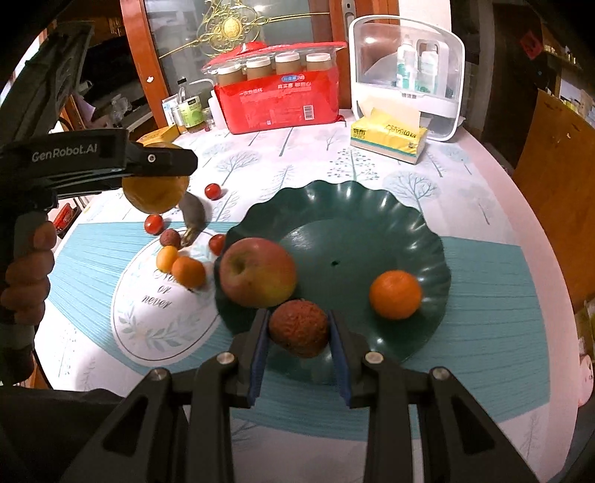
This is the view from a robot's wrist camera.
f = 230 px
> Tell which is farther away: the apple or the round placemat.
the round placemat
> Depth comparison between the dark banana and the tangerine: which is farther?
the dark banana
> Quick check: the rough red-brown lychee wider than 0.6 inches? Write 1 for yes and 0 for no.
1
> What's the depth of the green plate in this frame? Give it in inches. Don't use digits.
ten inches
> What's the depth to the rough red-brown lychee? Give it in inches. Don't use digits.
four inches
